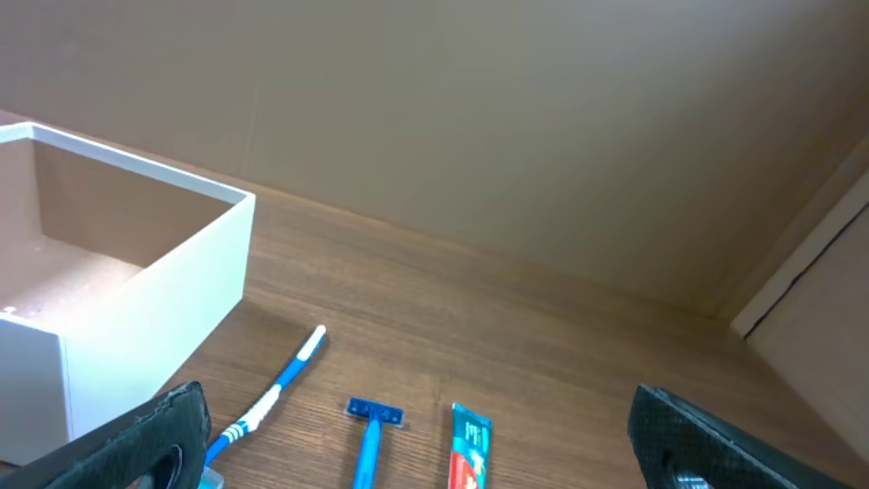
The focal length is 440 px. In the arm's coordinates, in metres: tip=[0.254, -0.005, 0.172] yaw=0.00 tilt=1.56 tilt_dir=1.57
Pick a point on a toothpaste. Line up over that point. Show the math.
Toothpaste: at (471, 427)
Going straight down, the gripper lands: below the picture
Gap right in the picture ≈ 0.086 m
Gap up in the picture ≈ 0.166 m
Picture right, in the arm's axes = (cos(yaw), sin(yaw)) = (cos(0.00), sin(0.00)) = (1.000, 0.000)
Picture up, in the arm's axes = (-sin(yaw), cos(yaw)) = (0.000, 1.000)
Move = gap right × picture right + gap up × picture up = 0.086 × (1.000, 0.000) + 0.166 × (0.000, 1.000) = (0.086, 0.166) m
New position = tip + move = (0.254, -0.005) + (0.086, 0.166) = (0.340, 0.161) m
Distance to move = √(0.086² + 0.166²) = 0.187 m
Lined up already (within 0.02 m)? 0.187 ≥ 0.02, so no
